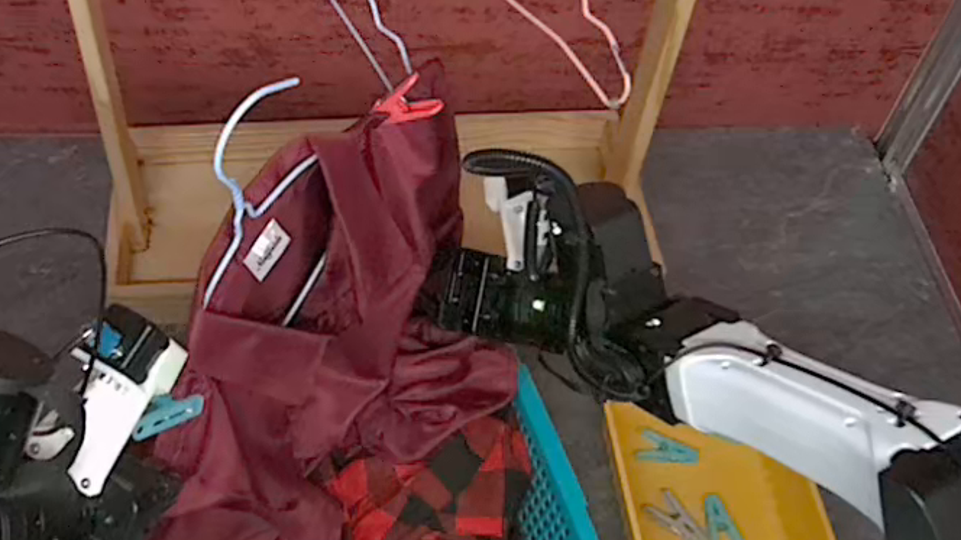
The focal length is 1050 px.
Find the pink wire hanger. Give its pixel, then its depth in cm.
(618, 106), 78.5 cm
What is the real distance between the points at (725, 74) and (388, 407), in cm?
60.8
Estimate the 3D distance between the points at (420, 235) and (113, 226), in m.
0.455
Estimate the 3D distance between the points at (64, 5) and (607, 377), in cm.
52.7
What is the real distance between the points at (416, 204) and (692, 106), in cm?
61.9
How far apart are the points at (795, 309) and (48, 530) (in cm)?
84.5
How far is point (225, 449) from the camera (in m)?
0.644
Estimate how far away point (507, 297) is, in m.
0.812
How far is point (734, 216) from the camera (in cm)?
117.0
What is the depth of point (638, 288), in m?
0.732
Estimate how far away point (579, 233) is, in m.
0.706
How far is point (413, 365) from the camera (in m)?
0.813
